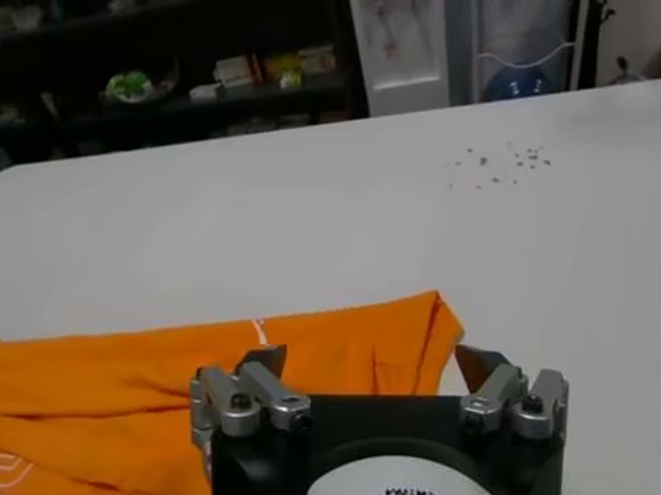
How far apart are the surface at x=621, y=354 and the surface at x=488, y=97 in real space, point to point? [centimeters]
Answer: 155.0 cm
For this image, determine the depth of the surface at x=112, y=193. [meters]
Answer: 0.676 m
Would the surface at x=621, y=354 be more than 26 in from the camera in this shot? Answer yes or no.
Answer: no
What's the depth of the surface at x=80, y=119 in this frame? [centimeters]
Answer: 204.7 cm
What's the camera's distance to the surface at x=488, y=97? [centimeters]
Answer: 165.0 cm
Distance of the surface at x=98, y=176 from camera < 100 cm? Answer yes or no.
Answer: yes
